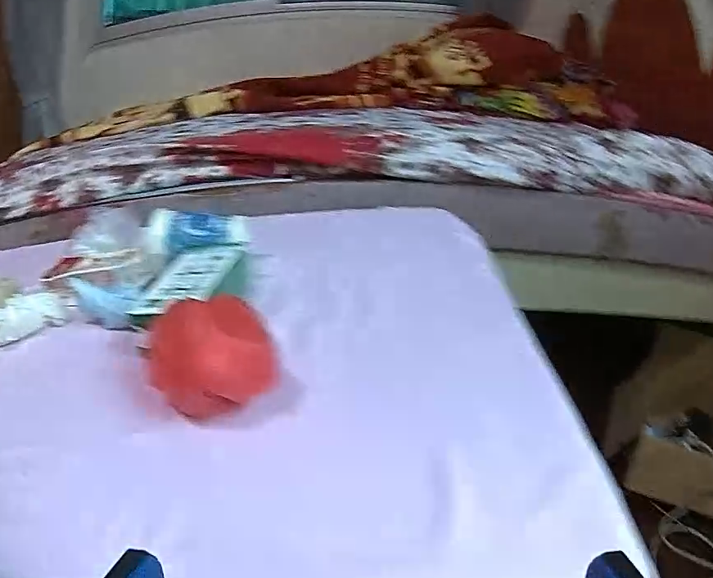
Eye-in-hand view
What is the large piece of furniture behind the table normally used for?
It is normally used for sleeping or resting.
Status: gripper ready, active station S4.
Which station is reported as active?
Station S4
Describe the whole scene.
A pale lilac table surface holds a crumpled red object, with a small cluster of packages and other items beside it on the left. Behind the table is a bed with a patterned red and white cover and a brown and yellow cloth on top. A window is partly visible above, and brown boxes with a cable nearby sit on the floor to the right.
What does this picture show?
It shows a pale table with a red object and a few small items on it, in front of a bed with patterned covers.
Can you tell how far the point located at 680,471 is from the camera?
The z-distance from the camera to the point located at 680,471 is 26.4 in.
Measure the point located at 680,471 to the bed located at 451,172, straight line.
From the point located at 680,471 to the bed located at 451,172 it is 23.8 in.
